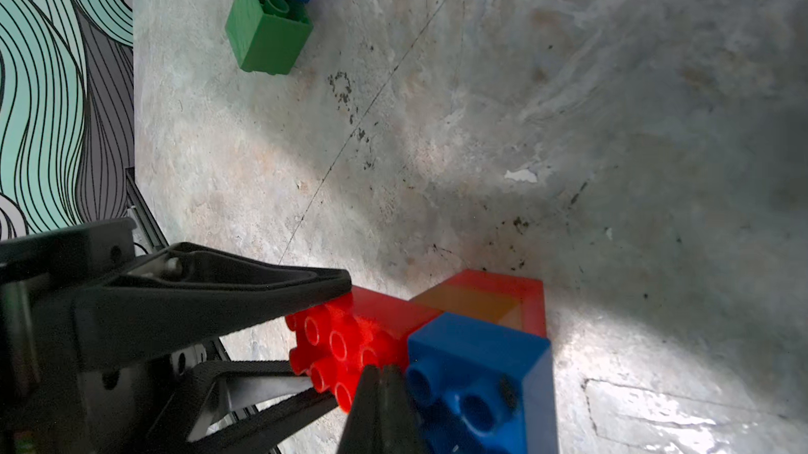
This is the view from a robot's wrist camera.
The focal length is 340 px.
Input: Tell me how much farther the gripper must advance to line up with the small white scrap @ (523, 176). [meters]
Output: The small white scrap @ (523, 176) is 0.052 m ahead.
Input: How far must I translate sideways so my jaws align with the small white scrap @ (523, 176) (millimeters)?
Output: 54 mm right to line up with the small white scrap @ (523, 176).
